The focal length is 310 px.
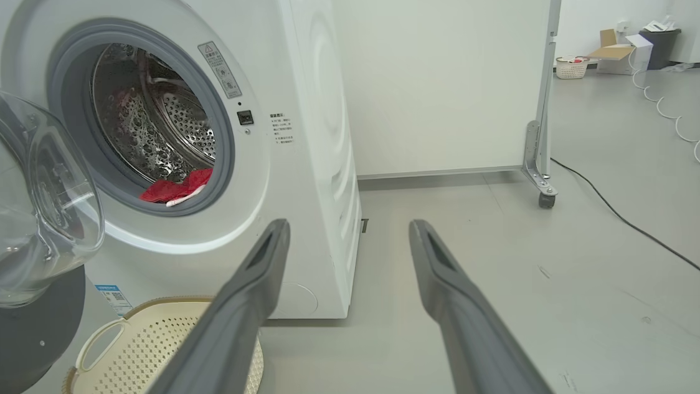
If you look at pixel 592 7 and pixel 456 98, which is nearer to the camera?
pixel 456 98

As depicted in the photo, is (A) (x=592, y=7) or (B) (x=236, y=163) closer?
(B) (x=236, y=163)

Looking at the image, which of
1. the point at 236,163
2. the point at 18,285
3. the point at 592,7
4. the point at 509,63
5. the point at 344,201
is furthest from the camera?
the point at 592,7

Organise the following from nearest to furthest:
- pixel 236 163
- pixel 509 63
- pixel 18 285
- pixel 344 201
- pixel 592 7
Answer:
pixel 18 285
pixel 236 163
pixel 344 201
pixel 509 63
pixel 592 7

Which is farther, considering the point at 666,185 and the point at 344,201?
the point at 666,185

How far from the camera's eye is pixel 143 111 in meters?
0.614

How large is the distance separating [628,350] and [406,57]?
0.825 m

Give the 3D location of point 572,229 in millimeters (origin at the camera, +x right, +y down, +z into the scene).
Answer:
(592, 87, 814)

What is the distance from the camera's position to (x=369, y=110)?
96.5cm

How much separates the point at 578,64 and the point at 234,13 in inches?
111.61

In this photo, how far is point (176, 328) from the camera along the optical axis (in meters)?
0.578

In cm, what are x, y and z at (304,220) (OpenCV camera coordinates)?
(-7.6, 3.8, 49.7)

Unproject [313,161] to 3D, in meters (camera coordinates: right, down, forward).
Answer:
(-0.055, -0.054, 0.454)

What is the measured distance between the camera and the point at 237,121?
0.455 m

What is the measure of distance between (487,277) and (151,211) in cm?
72.1

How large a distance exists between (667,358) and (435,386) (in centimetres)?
39.4

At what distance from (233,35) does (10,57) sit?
38.7 cm

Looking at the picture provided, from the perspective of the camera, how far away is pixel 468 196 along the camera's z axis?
3.401 ft

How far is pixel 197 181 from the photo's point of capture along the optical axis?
0.557 metres

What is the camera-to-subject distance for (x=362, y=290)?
708mm

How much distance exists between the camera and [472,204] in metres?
0.990

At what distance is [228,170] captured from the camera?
491 millimetres

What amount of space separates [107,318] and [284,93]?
2.503 ft
